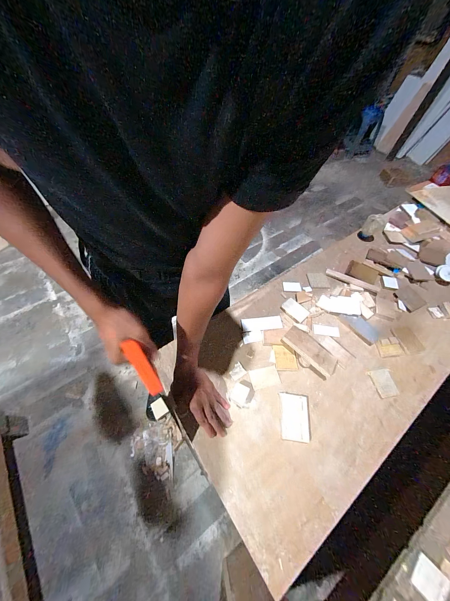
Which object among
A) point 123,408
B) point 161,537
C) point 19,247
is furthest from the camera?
point 123,408

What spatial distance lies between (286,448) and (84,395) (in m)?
1.197

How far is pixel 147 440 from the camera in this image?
1.092m

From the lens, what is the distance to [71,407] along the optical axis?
3.822 ft

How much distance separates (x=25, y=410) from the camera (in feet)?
3.629

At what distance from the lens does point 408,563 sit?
384 mm

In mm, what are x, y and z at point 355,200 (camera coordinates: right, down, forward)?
(1390, -1067, 2268)

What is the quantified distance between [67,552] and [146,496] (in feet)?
1.050

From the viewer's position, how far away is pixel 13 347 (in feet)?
4.232

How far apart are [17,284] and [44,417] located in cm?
95.4

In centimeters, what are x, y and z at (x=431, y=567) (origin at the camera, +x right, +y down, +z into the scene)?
(36.6, 47.2, 37.7)

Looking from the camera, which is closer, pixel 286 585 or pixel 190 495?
pixel 286 585

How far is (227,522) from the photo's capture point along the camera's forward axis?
3.093 feet

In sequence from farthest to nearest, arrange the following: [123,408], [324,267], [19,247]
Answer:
[123,408], [324,267], [19,247]

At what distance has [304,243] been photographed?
1900mm

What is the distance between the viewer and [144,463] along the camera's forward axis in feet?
3.420

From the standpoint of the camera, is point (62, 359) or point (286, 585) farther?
point (62, 359)

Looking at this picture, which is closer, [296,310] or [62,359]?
[296,310]

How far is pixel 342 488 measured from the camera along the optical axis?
1.481ft

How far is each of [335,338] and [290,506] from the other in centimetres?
41.7

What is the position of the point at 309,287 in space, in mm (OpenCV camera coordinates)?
(290, -45, 733)

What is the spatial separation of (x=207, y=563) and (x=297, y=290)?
3.793 ft

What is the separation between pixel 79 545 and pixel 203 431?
3.206 feet
